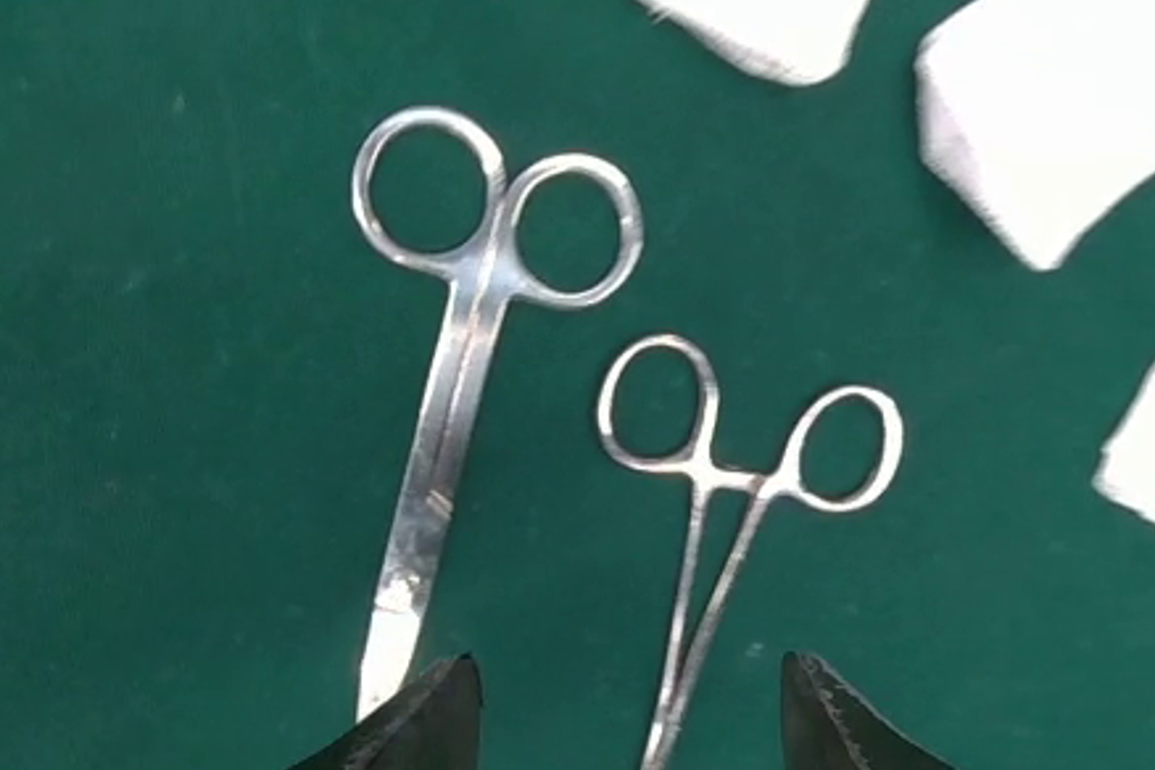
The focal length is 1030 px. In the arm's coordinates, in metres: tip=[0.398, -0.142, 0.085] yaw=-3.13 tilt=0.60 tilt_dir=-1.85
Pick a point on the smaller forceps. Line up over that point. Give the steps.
Smaller forceps: pixel (668, 715)
Going straight down, the gripper lands at: (581, 532)
Offset right in the image ≈ 0.018 m
Offset up in the image ≈ -0.044 m
Image right, in the arm's axes = (cos(yaw), sin(yaw)) = (cos(-3.13), sin(-3.13)) = (-1.000, -0.012)
Image up, in the arm's axes = (-sin(yaw), cos(yaw)) = (0.012, -1.000)
Move = offset right × image right + offset up × image up = 0.018 × (-1.000, -0.012) + (-0.044) × (0.012, -1.000) = (-0.019, 0.044) m
New position = tip + move = (0.398, -0.142) + (-0.019, 0.044) = (0.379, -0.098) m
Distance to move = √((-0.019)² + 0.044²) = 0.048 m
Lined up already (within 0.02 m)? 0.048 ≥ 0.02, so no
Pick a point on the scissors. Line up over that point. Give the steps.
Scissors: pixel (465, 362)
Going straight down, the gripper lands at: (581, 532)
Offset right in the image ≈ -0.022 m
Offset up in the image ≈ 0.036 m
Image right, in the arm's axes = (cos(yaw), sin(yaw)) = (cos(-3.13), sin(-3.13)) = (-1.000, -0.012)
Image up, in the arm's axes = (-sin(yaw), cos(yaw)) = (0.012, -1.000)
Move = offset right × image right + offset up × image up = -0.022 × (-1.000, -0.012) + 0.036 × (0.012, -1.000) = (0.022, -0.036) m
New position = tip + move = (0.398, -0.142) + (0.022, -0.036) = (0.420, -0.178) m
Distance to move = √(0.022² + (-0.036)²) = 0.042 m
Lined up already (within 0.02 m)? 0.042 ≥ 0.02, so no
